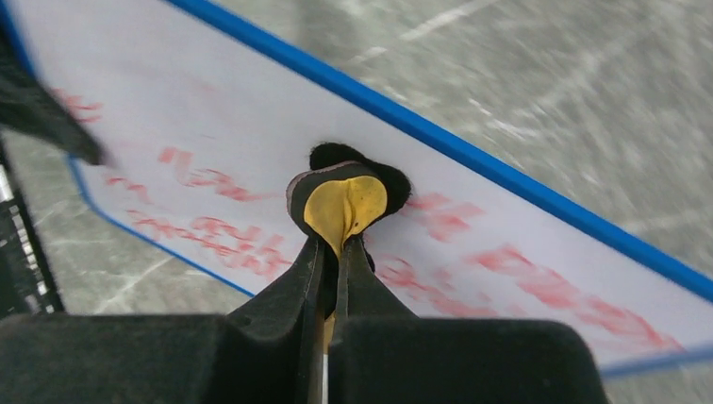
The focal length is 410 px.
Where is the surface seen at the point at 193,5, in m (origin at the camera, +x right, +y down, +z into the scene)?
(-0.054, -0.065, 0.133)

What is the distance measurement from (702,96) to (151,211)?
393mm

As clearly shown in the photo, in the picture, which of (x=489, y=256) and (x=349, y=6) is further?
(x=349, y=6)

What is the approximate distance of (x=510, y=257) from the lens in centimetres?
16.4

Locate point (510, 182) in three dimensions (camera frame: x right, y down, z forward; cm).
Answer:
(5.3, -0.7, 14.0)

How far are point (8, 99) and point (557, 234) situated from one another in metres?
0.241

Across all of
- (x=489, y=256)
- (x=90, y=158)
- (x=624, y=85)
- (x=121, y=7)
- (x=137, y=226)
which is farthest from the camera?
(x=624, y=85)

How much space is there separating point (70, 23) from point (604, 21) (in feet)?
1.120

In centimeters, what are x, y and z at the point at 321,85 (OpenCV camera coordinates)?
(-1.2, -4.0, 13.8)

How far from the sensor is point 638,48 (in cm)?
30.4

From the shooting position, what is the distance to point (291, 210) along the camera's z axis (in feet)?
0.455

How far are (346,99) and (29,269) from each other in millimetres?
336

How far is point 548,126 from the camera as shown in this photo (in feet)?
1.006

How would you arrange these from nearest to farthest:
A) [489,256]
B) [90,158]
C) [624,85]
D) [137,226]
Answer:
1. [489,256]
2. [90,158]
3. [137,226]
4. [624,85]

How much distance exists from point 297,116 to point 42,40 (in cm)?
10.7

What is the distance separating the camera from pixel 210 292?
0.318 m

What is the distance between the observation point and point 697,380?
0.294 metres

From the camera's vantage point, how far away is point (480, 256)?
0.563ft

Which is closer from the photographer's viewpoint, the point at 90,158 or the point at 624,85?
the point at 90,158

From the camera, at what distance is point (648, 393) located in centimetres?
29.5

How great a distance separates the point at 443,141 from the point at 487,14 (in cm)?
22.6

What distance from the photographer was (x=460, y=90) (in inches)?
12.28

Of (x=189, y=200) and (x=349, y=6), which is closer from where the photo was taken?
(x=189, y=200)
